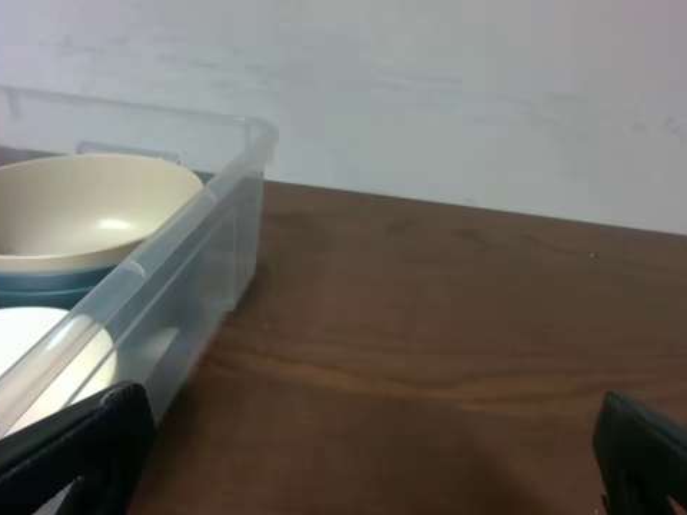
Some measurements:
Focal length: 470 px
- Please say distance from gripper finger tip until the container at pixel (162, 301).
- ~0.168 m.
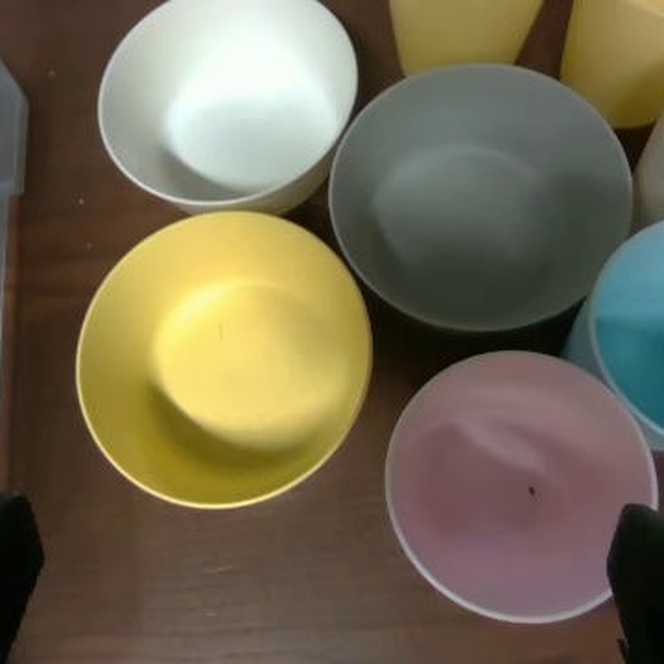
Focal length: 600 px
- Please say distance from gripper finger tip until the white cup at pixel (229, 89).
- ~0.278 m.
